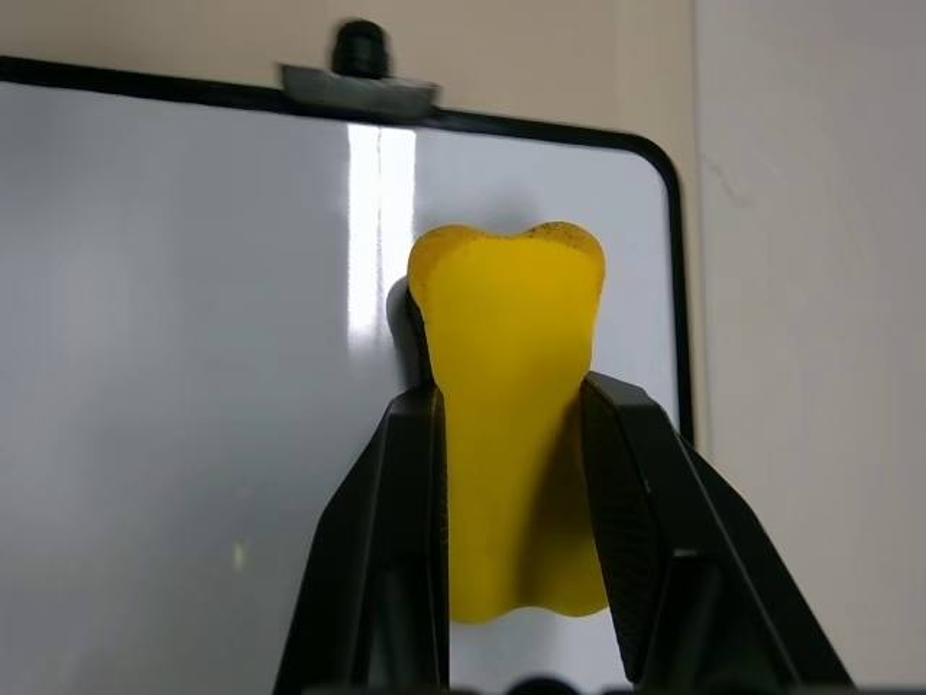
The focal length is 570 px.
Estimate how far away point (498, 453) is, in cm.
9.4
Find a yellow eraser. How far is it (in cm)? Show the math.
Position in the image: (507, 306)
Endpoints: (504, 235), (520, 609)
Size in pixels = √((520 - 504)² + (609 - 235)²) = 374 px
Physical size ≈ 6.3 cm
Distance from the camera = focal length × physical size / size in pixels = 570 × 6.3 / 374 = 9.6 cm
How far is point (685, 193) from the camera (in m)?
0.136
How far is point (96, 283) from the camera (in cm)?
9.9
